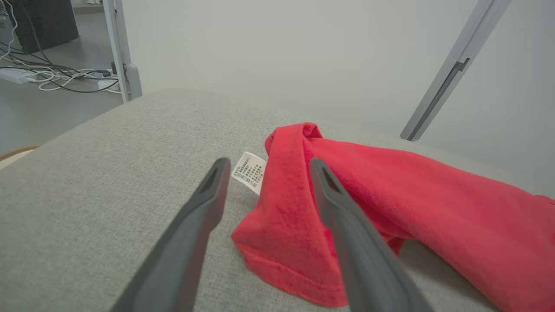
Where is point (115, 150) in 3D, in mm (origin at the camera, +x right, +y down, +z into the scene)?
(-180, 1, 233)

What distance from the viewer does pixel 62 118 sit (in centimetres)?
89.6

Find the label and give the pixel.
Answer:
(250, 172)

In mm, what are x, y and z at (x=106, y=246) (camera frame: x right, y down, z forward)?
(-125, 71, 151)

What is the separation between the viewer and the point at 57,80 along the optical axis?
110.9 cm

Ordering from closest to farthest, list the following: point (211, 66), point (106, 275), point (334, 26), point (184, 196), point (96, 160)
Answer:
point (106, 275)
point (184, 196)
point (96, 160)
point (334, 26)
point (211, 66)

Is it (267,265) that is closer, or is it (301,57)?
(267,265)

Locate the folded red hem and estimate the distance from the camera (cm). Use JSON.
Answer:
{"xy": [277, 225], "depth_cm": 13.9}

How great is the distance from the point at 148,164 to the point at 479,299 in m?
0.320

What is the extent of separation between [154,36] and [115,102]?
22.14 inches

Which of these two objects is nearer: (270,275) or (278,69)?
(270,275)

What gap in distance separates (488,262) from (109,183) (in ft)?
1.067

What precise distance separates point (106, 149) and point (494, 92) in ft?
2.801

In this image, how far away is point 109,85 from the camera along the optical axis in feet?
3.733

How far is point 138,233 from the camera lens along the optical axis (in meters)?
0.162

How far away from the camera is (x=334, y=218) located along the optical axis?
0.244ft

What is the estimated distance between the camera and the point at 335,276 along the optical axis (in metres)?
0.137

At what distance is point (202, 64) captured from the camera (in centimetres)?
69.4

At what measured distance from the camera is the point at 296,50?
0.604 metres
